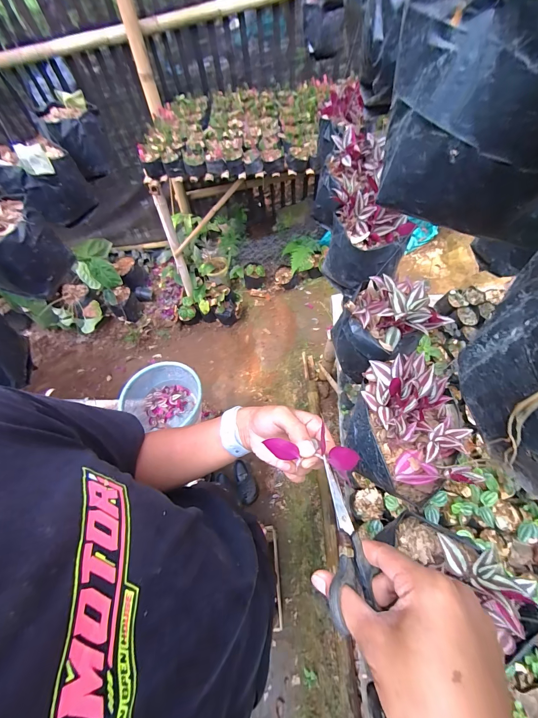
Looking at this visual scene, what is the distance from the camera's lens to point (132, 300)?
2.405m

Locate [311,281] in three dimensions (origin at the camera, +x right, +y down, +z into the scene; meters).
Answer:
(0.340, -0.602, 2.300)

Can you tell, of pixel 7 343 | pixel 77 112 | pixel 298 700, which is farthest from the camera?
pixel 298 700

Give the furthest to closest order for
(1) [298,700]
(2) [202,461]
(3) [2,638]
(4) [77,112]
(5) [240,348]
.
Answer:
(5) [240,348]
(1) [298,700]
(4) [77,112]
(2) [202,461]
(3) [2,638]

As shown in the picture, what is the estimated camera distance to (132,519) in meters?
0.246

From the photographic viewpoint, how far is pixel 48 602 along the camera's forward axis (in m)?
0.165

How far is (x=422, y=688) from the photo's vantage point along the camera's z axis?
15.8cm

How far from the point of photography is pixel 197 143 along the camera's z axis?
154.5 centimetres

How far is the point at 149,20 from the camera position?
1523 mm

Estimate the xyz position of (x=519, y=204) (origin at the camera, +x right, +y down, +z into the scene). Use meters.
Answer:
(0.154, -0.094, 0.178)

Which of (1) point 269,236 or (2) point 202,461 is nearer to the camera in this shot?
(2) point 202,461

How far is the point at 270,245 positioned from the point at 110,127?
49.65 inches

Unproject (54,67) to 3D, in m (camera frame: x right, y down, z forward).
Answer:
(-1.185, -1.609, 1.711)

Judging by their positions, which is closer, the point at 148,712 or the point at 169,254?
the point at 148,712

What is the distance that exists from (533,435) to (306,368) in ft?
5.564

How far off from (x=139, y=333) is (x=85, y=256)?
664mm

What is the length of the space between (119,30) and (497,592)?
235.6 cm

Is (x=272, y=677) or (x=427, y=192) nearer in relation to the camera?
(x=427, y=192)

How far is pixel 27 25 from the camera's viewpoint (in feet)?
5.264

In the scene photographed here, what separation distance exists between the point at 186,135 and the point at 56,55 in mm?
803

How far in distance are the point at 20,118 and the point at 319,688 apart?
3248mm

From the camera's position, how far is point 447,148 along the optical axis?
178 millimetres

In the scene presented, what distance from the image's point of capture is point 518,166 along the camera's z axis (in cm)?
16.3
